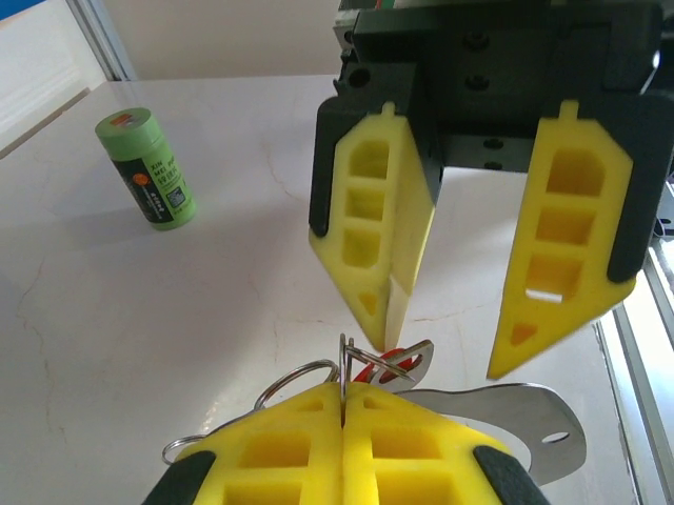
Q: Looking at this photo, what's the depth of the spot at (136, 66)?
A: 784 millimetres
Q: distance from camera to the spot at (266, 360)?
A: 296 millimetres
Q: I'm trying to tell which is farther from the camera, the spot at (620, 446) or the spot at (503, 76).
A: The spot at (620, 446)
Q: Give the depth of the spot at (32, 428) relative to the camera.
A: 280 millimetres
